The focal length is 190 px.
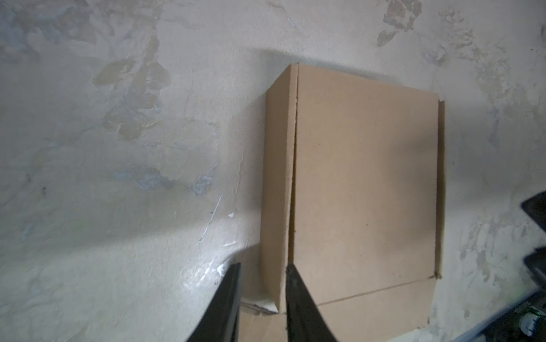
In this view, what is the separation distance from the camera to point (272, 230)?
0.145 meters

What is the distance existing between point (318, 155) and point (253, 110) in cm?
7.1

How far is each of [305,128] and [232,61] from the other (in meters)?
0.088

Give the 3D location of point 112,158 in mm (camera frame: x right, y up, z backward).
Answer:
(-107, 4, -136)

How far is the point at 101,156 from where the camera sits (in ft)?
0.441

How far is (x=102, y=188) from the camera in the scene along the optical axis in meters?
0.134

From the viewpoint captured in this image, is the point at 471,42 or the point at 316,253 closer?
the point at 316,253

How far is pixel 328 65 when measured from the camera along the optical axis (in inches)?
7.64

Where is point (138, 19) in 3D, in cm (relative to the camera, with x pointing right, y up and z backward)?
(-9.1, 10.0, -14.1)

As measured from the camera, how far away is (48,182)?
0.410 ft

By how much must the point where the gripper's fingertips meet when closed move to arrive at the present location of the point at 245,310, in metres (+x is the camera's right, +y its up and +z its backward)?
(-0.010, -0.044, -0.039)

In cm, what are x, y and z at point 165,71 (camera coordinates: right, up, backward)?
(-7.4, 6.7, -14.7)

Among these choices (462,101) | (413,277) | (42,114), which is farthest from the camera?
(462,101)

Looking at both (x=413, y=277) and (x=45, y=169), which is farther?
(x=413, y=277)

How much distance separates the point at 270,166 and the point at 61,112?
0.482ft

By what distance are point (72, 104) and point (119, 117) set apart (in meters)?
0.028

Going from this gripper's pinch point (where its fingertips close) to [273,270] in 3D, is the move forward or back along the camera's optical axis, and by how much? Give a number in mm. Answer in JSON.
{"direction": "forward", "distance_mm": 44}

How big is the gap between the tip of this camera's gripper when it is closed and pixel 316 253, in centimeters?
5.3

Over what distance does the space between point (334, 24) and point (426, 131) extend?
131 millimetres

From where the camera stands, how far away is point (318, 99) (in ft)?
0.431

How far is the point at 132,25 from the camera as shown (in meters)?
0.140

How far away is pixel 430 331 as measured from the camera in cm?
24.5

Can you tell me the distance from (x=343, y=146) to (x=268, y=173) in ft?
0.201

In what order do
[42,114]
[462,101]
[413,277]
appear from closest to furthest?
[42,114], [413,277], [462,101]

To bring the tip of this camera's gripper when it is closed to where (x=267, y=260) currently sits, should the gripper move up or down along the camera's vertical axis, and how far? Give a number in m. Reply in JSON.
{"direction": "down", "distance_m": 0.020}

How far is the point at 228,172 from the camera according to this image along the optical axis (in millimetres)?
162
